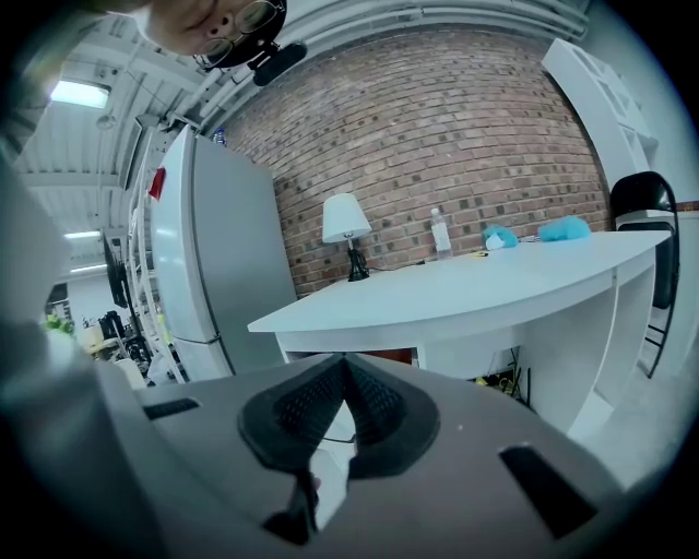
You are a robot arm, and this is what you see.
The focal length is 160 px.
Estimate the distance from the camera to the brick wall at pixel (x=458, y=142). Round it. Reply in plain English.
The depth is 56 cm.
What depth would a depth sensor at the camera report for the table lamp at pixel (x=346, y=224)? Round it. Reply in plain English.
About 59 cm from the camera.
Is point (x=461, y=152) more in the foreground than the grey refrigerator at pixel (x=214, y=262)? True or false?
False.
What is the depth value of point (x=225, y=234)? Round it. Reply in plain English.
It's roughly 54 cm from the lens.
